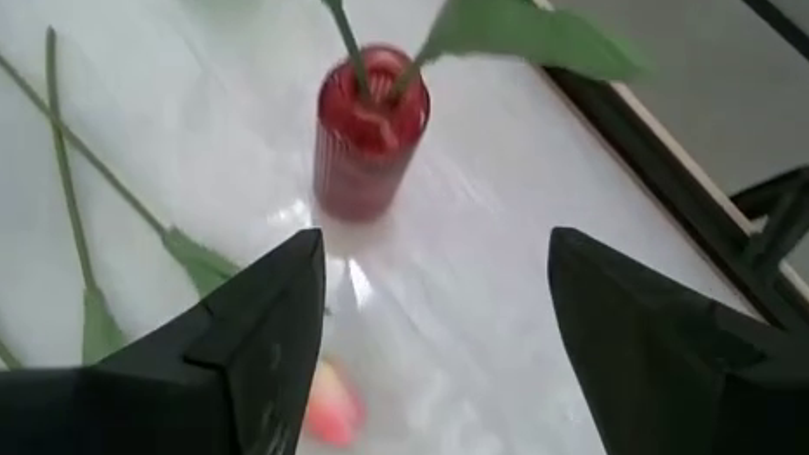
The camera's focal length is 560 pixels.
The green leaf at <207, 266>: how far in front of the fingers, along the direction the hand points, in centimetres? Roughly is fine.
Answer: 19 cm.
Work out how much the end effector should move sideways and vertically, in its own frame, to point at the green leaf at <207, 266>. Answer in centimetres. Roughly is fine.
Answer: Left 11 cm; down 12 cm.
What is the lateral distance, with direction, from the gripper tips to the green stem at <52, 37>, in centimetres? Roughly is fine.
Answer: Left 23 cm.
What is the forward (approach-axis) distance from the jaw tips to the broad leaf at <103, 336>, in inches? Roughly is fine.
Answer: 6 in.
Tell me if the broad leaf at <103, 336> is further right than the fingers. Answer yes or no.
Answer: No.
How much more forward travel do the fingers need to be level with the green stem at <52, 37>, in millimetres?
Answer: 275 mm.
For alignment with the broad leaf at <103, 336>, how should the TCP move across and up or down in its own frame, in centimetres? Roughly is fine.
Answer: Left 16 cm; down 14 cm.
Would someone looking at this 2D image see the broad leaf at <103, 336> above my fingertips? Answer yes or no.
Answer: No.
